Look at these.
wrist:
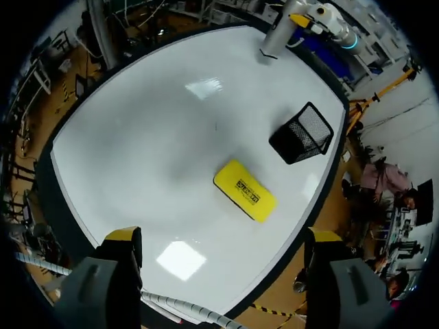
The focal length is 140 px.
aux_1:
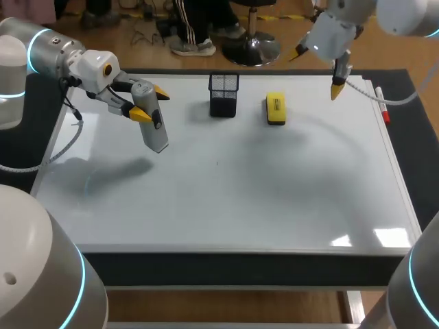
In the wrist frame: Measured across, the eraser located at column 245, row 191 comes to 5.1 centimeters.
